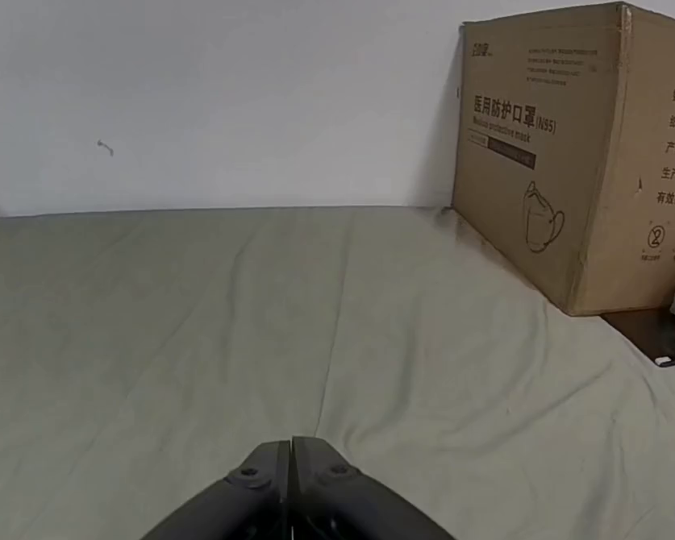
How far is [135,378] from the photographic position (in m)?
0.506

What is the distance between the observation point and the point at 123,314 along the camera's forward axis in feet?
2.074

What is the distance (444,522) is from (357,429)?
13.7 centimetres

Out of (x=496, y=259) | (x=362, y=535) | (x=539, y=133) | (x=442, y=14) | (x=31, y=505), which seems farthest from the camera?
(x=442, y=14)

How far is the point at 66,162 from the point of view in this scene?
1039mm

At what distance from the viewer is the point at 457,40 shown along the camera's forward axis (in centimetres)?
106.0

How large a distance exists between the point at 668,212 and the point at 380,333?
0.528 meters

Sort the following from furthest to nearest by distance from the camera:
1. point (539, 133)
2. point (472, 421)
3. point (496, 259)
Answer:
point (496, 259) → point (539, 133) → point (472, 421)

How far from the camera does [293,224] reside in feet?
3.398

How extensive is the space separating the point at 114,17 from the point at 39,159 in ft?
1.393

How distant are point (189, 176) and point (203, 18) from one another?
400 mm

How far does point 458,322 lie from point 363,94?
26.69 inches

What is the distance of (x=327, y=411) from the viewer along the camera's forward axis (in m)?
0.482

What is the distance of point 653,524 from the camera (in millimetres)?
332

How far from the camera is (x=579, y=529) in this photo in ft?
1.117

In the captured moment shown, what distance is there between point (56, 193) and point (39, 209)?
7.5 cm

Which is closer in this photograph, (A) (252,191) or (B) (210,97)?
(B) (210,97)

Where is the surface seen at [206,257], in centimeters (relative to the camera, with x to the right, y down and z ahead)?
(-24.9, -2.3, 84.4)

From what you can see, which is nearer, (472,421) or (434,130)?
(472,421)

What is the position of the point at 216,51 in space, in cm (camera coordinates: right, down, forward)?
(-28.5, -52.6, 99.2)

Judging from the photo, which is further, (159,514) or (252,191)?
(252,191)

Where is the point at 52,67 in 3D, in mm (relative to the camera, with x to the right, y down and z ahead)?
(-716, -510, 931)

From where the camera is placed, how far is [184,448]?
0.418 metres
